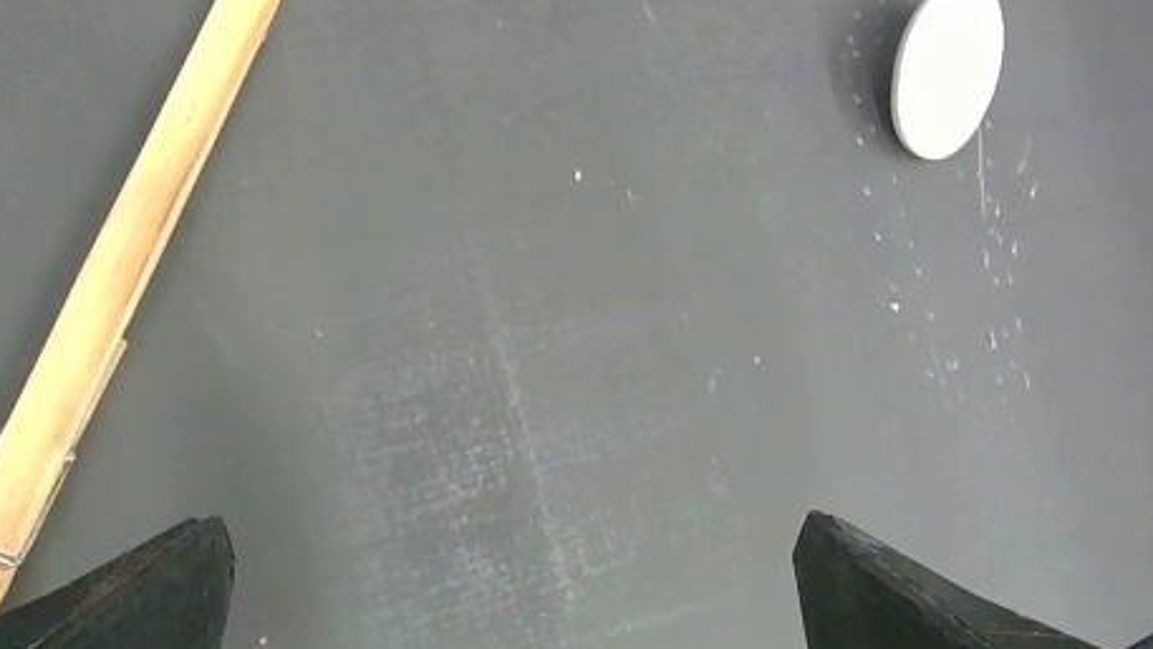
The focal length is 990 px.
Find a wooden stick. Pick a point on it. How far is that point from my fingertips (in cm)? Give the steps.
Where the fingertips would meet: pixel (508, 543), depth ≈ 14.9 cm
Wooden stick: pixel (31, 453), depth ≈ 19.3 cm
Ahead = object depth - fingertip depth = 19.3 - 14.9 = 4.4 cm
Right of the fingertips ≈ -9.3 cm
Down from the fingertips ≈ -1.2 cm
Total distance = √(ahead² + right² + down²) = √(4.4² + (-9.3)² + (-1.2)²) = 10.4 cm
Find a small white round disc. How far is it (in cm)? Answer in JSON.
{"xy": [952, 49], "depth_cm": 29.4}
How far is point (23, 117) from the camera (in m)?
0.211
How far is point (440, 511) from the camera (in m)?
0.242
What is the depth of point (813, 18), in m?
0.296
